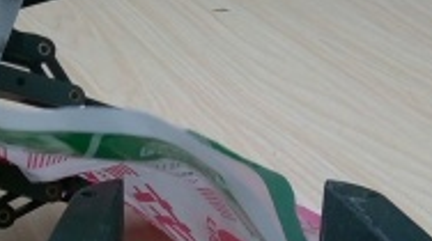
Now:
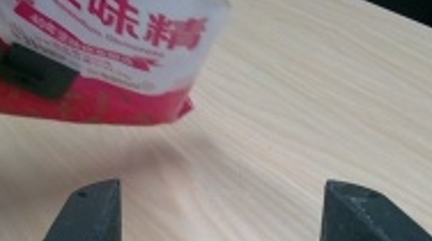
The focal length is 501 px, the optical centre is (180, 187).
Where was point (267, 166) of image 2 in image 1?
[302, 146]
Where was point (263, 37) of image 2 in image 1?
[300, 9]
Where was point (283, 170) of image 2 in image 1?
[319, 151]
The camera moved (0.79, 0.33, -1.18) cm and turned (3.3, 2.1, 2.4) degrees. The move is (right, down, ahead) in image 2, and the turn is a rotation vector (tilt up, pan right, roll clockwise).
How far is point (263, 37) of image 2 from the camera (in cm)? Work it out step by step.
Same point in image 1: (300, 9)
Lens distortion: small
With the camera's turn undone = (300, 9) rotated by (-3.3, -2.1, -2.4) degrees = (272, 38)
Disparity in x = 272 - 263 = 9 px, too small to triangulate
Estimated depth ≈ 49.7 cm
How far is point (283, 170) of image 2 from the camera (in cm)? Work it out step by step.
Same point in image 1: (319, 151)
Lens distortion: small
With the camera's turn undone = (319, 151) rotated by (-3.3, -2.1, -2.4) degrees = (298, 175)
Disparity in x = 298 - 283 = 15 px
Pixels from centre = 298 - 180 = 118 px
Depth = (focal length * move right - pixels from centre * move ahead) / disparity = (501 * 0.79 - 118 * (-1.18)) / 15 = (395.79 - (-139.24)) / 15 = 535.03 / 15 = 35.7 cm
